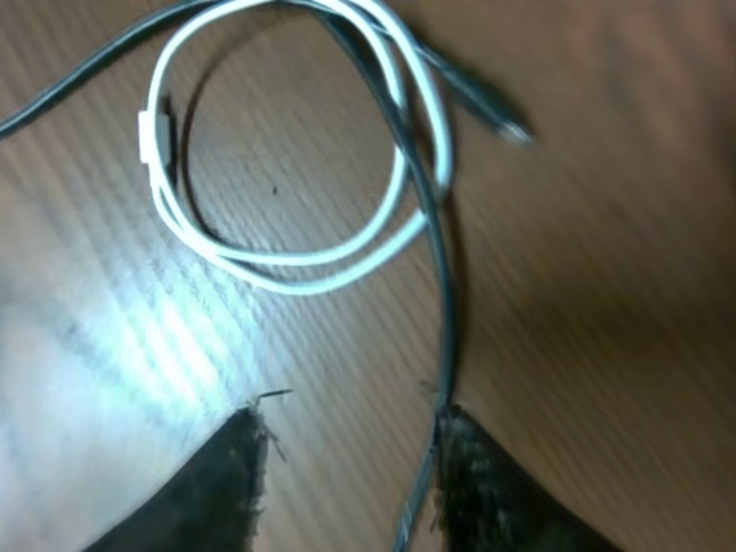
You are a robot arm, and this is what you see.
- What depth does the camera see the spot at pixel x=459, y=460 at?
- 8.6 centimetres
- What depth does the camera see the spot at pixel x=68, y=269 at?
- 18.1 centimetres
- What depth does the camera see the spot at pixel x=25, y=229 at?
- 18.2 centimetres
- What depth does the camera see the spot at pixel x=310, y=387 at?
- 17.3 centimetres
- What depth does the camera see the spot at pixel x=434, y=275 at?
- 16.5 centimetres
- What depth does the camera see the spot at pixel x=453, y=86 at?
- 15.6 centimetres
